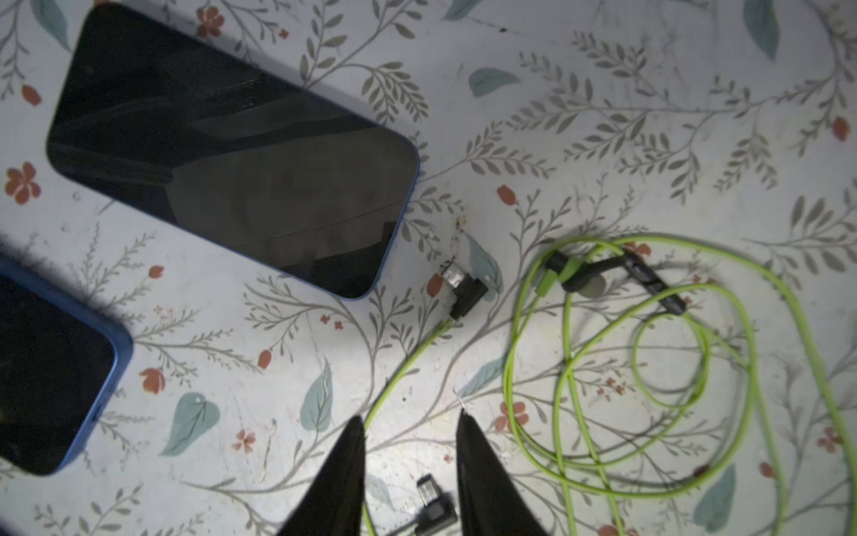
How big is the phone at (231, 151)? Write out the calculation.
True span ≈ 14.9 cm
Edges: (66, 79), (398, 224)
Span in pixels = √((398 - 66)² + (224 - 79)²) = 362 px
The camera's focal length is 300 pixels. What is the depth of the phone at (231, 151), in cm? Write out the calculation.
Depth = focal length × true span / span in pixels = 300 × 14.9 / 362 = 12.3 cm
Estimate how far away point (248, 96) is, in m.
0.126
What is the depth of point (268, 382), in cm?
13.9
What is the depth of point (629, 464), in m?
0.143
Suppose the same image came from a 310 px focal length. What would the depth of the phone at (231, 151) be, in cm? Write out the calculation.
Depth = focal length × true span / span in pixels = 310 × 14.9 / 362 = 12.8 cm
